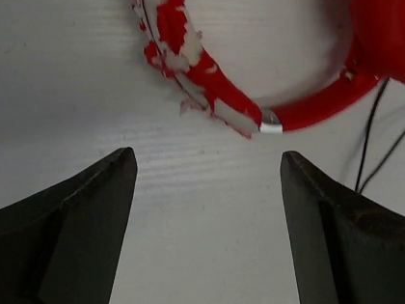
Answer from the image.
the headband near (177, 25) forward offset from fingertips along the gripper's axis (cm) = 5.0
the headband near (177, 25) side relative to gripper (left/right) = left
